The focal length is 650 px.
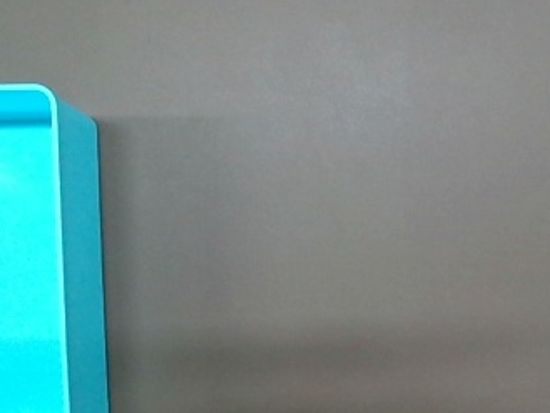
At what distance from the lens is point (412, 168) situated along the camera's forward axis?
53.4 centimetres

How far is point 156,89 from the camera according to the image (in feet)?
1.811

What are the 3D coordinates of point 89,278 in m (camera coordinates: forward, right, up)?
(0.523, -0.145, -0.057)

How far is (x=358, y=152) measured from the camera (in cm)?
53.8

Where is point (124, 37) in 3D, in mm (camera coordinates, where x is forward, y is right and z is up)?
(553, -123, 139)

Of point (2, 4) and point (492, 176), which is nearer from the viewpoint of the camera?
point (492, 176)

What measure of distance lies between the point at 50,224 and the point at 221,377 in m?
0.194

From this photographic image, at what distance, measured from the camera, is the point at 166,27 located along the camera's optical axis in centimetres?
54.9

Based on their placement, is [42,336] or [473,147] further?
[42,336]

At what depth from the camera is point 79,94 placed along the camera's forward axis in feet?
1.831

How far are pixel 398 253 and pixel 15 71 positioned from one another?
1.159 feet

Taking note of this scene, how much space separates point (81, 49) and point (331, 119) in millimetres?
215

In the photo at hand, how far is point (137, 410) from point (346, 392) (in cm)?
18.1

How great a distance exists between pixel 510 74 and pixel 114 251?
1.189ft

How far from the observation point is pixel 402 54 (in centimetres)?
53.2

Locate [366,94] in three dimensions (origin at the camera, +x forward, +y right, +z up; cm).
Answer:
(53.6, 7.7, 9.2)

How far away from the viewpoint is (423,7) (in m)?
0.529

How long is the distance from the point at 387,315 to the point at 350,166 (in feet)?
0.424

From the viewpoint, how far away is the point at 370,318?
0.541 metres

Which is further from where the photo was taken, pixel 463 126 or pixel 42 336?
pixel 42 336

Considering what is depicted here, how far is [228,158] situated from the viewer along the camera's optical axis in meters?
0.548
